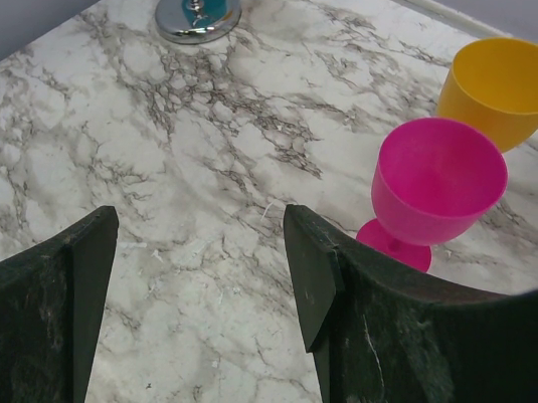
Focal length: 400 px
Is the pink plastic cup seen at [440, 172] left or right of the gripper, and by how much? -> I'd say 19.2 centimeters right.
Fingertips: closer than 70 centimeters to the yellow cup seen at [490, 91]? -> yes
Project the fingertip-to-pink plastic cup seen at [440, 172] vector onto the approach axis: how long is it? -> Around 11.6 centimeters forward.
